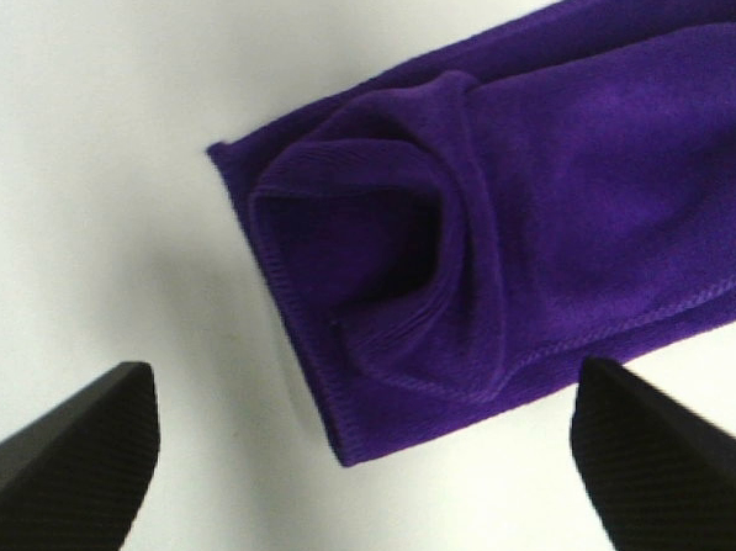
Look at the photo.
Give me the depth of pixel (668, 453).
It's about 8.8 centimetres away.
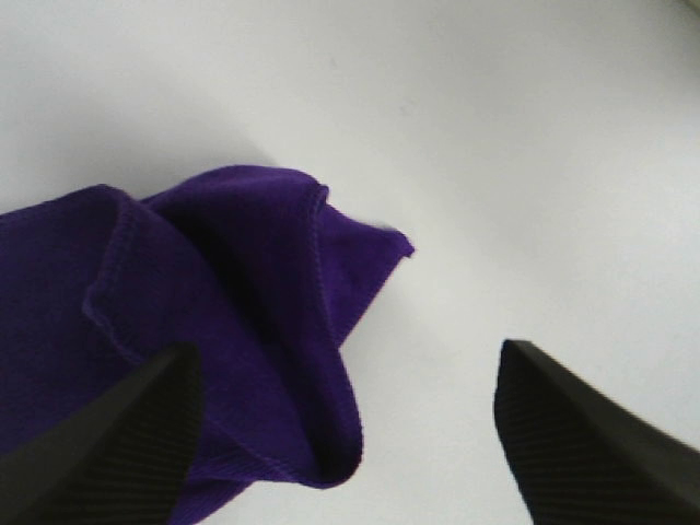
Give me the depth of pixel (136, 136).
It's about 21.3 centimetres away.
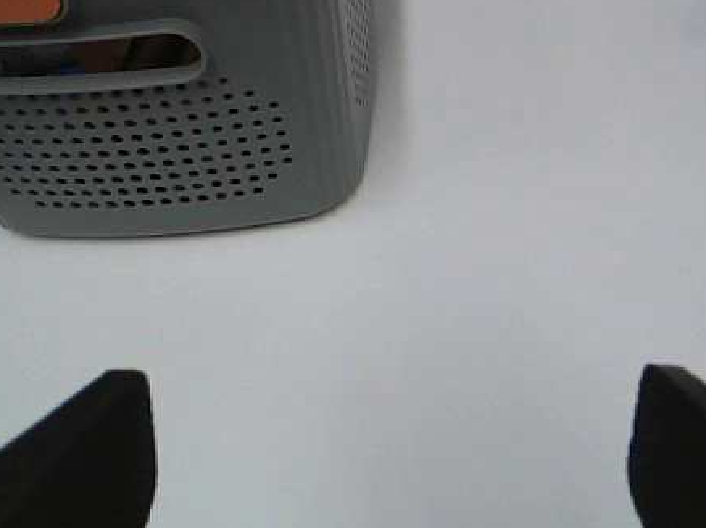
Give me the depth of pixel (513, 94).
It's about 52.5 centimetres away.
